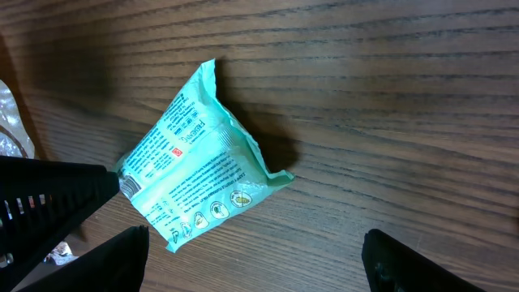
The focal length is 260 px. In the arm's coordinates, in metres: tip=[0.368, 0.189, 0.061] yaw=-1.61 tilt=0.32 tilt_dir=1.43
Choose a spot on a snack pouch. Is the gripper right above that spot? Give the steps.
Snack pouch: at (195, 175)
Going straight down, the gripper lands at: (288, 174)
Offset right in the image ≈ -0.054 m
Offset up in the image ≈ -0.006 m
Image right, in the arm's axes = (cos(yaw), sin(yaw)) = (cos(-1.61), sin(-1.61)) = (-0.039, -0.999)
Image up, in the arm's axes = (-sin(yaw), cos(yaw)) = (0.999, -0.039)
Move = offset right × image right + offset up × image up = -0.054 × (-0.039, -0.999) + (-0.006) × (0.999, -0.039) = (-0.004, 0.054) m
Target = tip + move = (0.368, 0.189) + (-0.004, 0.054) = (0.364, 0.243) m
Distance to move = √((-0.004)² + 0.054²) = 0.054 m
Lined up (within 0.02 m)? 0.054 ≥ 0.02, so no
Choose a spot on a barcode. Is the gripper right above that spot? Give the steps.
Barcode: at (130, 187)
Going straight down, the gripper lands at: (288, 174)
Offset right in the image ≈ -0.108 m
Offset up in the image ≈ -0.028 m
Image right, in the arm's axes = (cos(yaw), sin(yaw)) = (cos(-1.61), sin(-1.61)) = (-0.039, -0.999)
Image up, in the arm's axes = (-sin(yaw), cos(yaw)) = (0.999, -0.039)
Move = offset right × image right + offset up × image up = -0.108 × (-0.039, -0.999) + (-0.028) × (0.999, -0.039) = (-0.024, 0.109) m
Target = tip + move = (0.368, 0.189) + (-0.024, 0.109) = (0.344, 0.298) m
Distance to move = √((-0.024)² + 0.109²) = 0.112 m
Lined up (within 0.02 m)? 0.112 ≥ 0.02, so no
